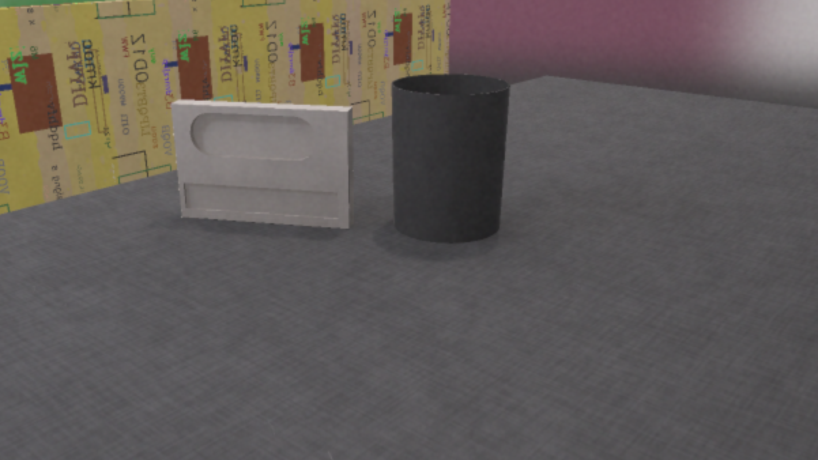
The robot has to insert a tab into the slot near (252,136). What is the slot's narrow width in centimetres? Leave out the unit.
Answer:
4.6
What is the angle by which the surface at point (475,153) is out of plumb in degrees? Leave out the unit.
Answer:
1
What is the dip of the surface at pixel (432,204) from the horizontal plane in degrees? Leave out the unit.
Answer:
89
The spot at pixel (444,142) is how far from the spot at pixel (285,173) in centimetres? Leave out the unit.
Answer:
17.3
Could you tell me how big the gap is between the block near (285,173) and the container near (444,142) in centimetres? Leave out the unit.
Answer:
3.9
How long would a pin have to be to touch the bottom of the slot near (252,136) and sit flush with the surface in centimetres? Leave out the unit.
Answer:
0.7
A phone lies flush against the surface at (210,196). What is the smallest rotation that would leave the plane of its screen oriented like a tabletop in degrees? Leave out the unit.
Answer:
90
